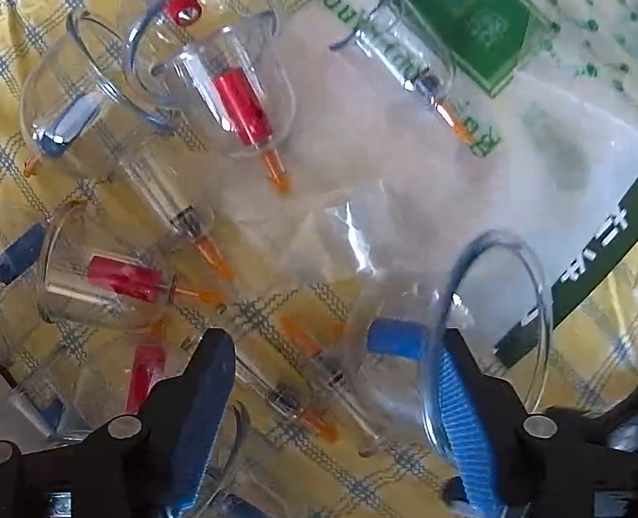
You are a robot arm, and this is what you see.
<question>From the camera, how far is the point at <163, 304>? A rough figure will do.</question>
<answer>17 cm</answer>
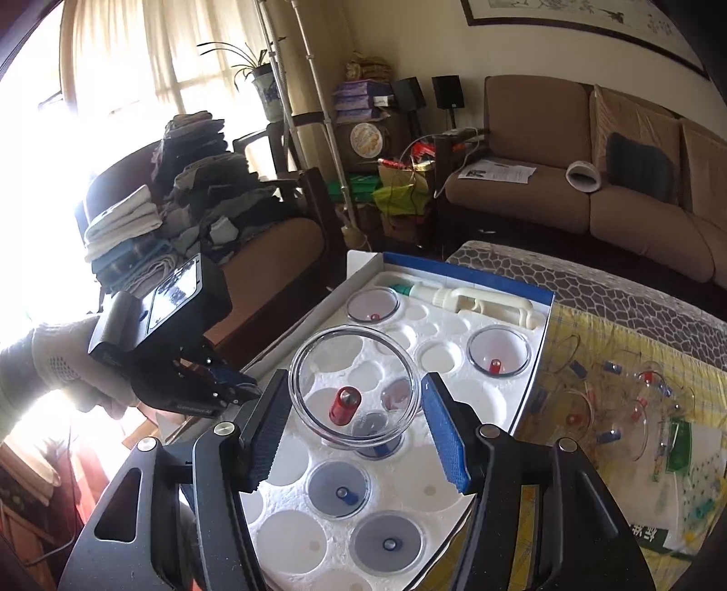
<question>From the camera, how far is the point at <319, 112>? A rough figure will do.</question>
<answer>101 cm</answer>
